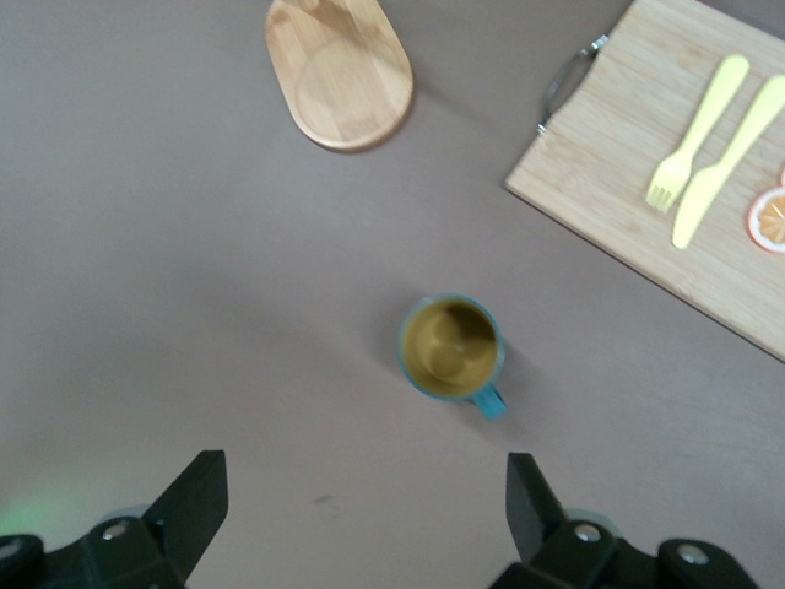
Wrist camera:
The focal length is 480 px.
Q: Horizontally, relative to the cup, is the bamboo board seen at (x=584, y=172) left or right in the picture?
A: Right
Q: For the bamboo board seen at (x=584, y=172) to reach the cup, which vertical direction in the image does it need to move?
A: Down
